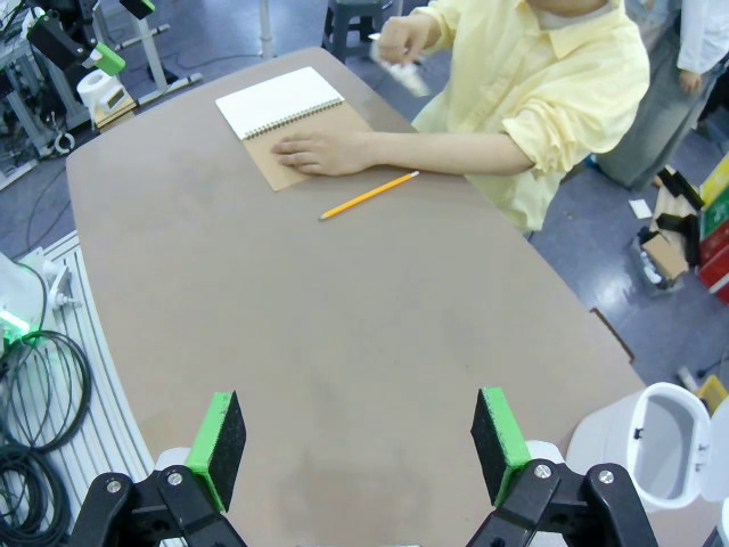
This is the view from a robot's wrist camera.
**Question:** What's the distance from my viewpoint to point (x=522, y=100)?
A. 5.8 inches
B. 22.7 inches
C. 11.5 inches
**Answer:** B. 22.7 inches

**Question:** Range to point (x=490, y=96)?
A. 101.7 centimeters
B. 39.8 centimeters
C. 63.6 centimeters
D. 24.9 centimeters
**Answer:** C. 63.6 centimeters

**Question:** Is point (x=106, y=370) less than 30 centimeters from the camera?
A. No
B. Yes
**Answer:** A. No

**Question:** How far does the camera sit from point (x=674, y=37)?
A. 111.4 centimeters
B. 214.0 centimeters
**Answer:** A. 111.4 centimeters

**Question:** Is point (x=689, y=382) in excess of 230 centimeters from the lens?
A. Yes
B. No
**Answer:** B. No

